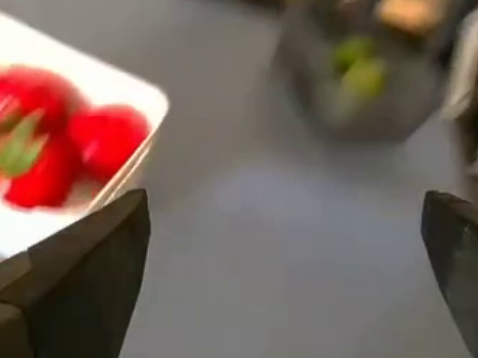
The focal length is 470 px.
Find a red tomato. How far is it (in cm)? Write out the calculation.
Location: (107, 131)
Endpoints: (80, 152), (145, 120)
Size in pixels = sqrt((145 - 80)^2 + (152 - 120)^2) = 72 px
Real size ≈ 5.6 cm
Depth = focal length * real size / size in pixels = 470 * 5.6 / 72 = 36.6 cm
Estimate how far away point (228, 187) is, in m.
0.435
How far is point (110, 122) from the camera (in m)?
0.365
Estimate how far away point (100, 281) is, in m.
0.079
